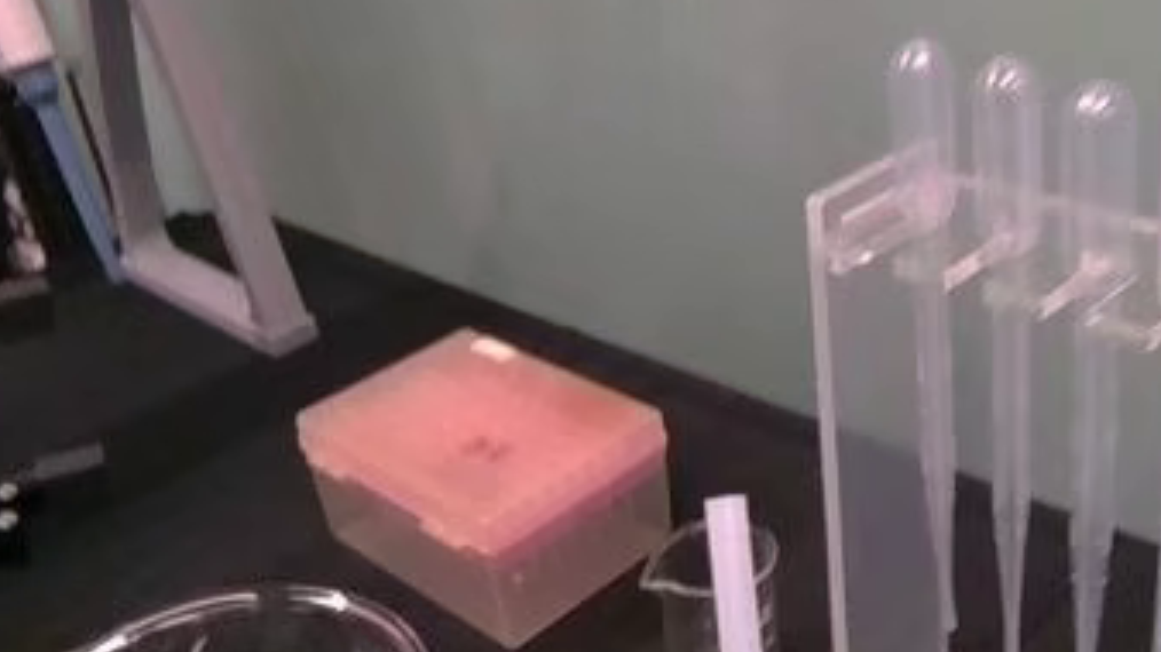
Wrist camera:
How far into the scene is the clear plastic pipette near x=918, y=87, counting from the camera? 28.5 cm
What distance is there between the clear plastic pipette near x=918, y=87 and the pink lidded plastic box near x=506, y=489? 22.9 cm
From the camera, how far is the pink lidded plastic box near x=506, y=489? 45.1 cm
